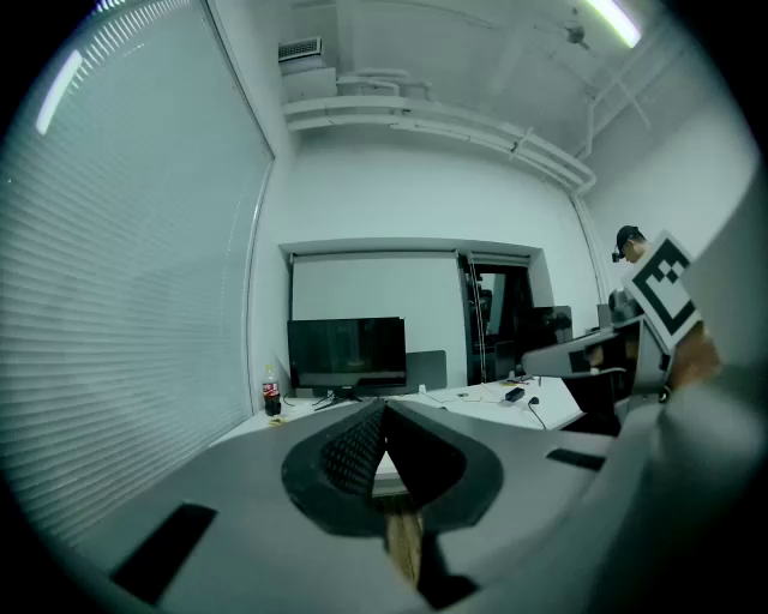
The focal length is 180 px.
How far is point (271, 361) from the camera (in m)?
1.000
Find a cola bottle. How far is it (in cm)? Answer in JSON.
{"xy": [273, 397], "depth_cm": 74.2}
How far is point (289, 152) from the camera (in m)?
1.217
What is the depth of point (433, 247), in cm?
136.5
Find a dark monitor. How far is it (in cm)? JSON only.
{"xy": [347, 351], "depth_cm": 91.0}
